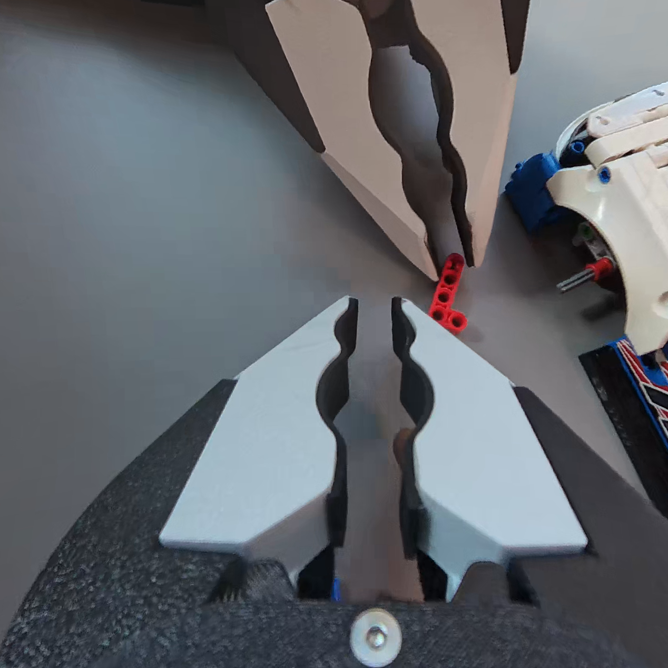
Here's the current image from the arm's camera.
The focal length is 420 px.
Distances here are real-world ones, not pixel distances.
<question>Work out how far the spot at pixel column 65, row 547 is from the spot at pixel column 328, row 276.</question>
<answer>That's roughly 128 millimetres.</answer>
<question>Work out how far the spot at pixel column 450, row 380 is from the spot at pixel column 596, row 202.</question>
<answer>That's roughly 95 millimetres.</answer>
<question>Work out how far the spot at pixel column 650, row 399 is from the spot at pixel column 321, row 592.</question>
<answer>That's roughly 139 millimetres.</answer>
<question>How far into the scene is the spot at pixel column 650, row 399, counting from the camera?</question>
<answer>It's 146 millimetres away.</answer>
